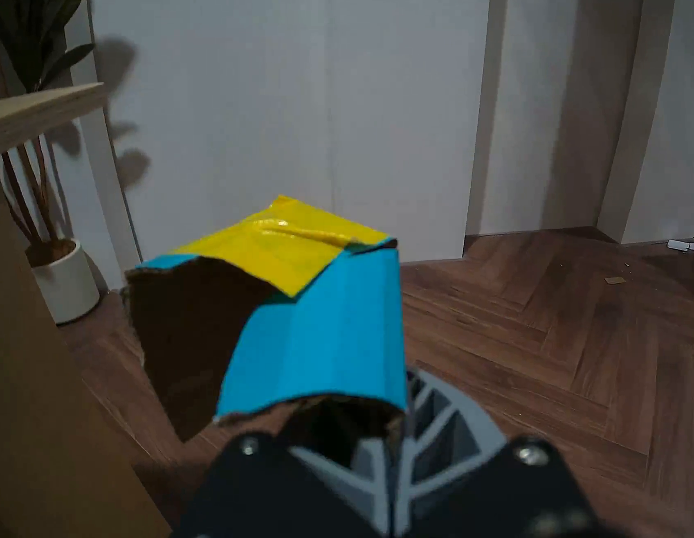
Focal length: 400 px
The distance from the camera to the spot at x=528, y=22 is 1346 millimetres.
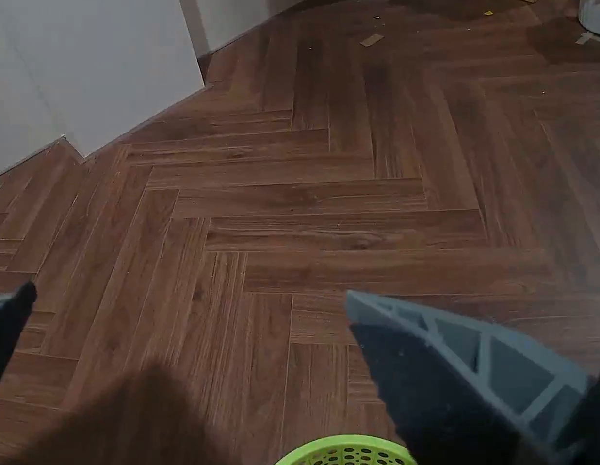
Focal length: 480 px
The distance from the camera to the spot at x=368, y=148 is 1254 millimetres.
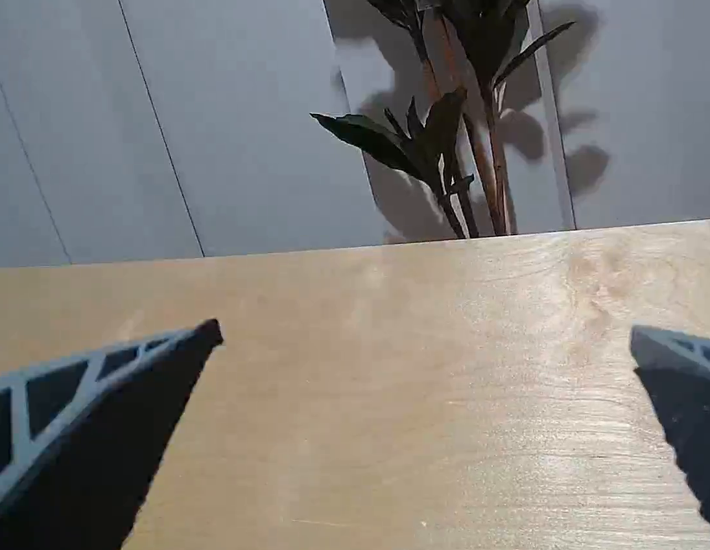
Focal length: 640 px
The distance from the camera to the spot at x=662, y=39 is 1405 millimetres.
